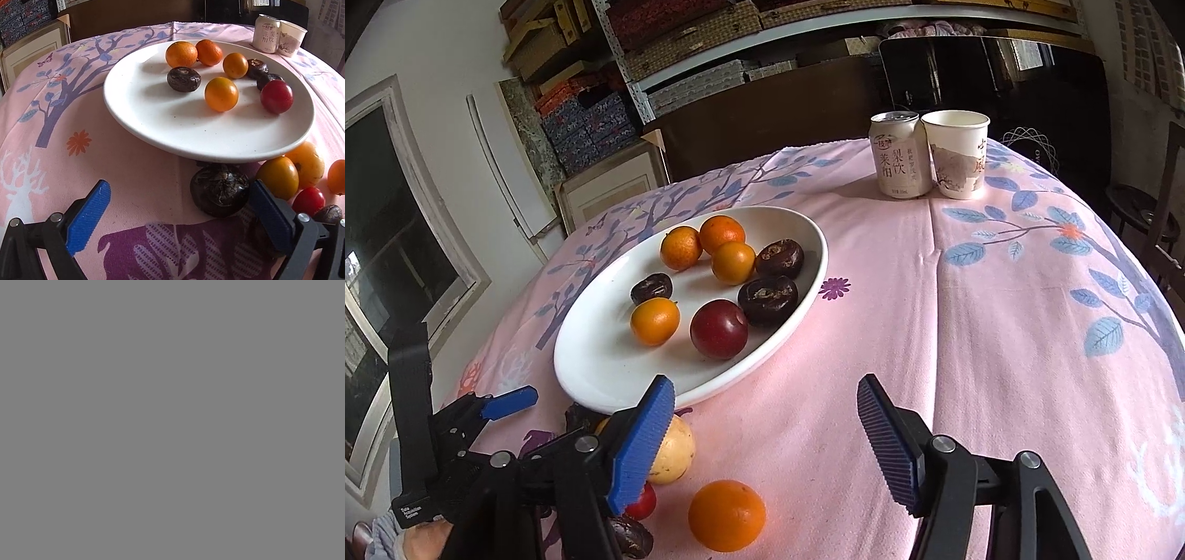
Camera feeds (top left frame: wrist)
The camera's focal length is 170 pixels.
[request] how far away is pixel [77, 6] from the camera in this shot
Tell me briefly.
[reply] The camera is 68.6 centimeters from pixel [77, 6].
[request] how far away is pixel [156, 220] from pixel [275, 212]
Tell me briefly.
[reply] I get 8.3 centimeters.
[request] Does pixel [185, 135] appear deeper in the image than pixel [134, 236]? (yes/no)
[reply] Yes.
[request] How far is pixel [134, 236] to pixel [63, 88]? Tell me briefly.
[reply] approx 26.4 centimeters
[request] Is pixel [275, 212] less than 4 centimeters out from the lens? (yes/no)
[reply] No.
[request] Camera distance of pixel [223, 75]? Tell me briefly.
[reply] It's about 23.1 centimeters away.
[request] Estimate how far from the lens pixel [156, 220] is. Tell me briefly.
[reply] I'd estimate 11.8 centimeters.
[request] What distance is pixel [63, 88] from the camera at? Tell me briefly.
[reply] The camera is 24.5 centimeters from pixel [63, 88].
